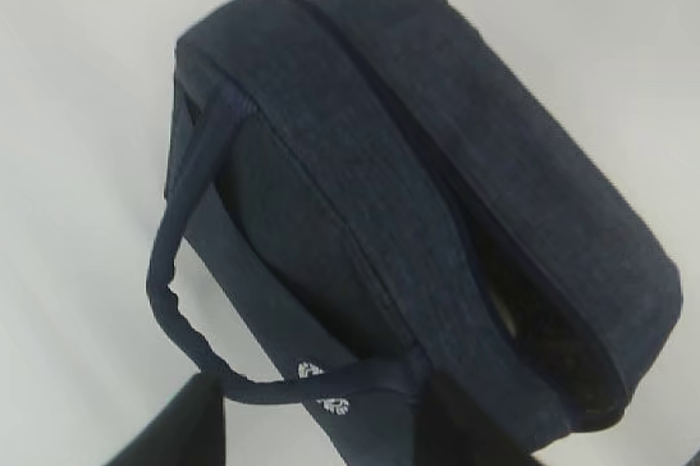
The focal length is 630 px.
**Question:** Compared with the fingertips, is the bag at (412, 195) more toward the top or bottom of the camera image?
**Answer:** top

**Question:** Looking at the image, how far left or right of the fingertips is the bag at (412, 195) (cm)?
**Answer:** right: 3.1

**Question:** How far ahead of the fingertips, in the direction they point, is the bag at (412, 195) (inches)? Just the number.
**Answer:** 3.9

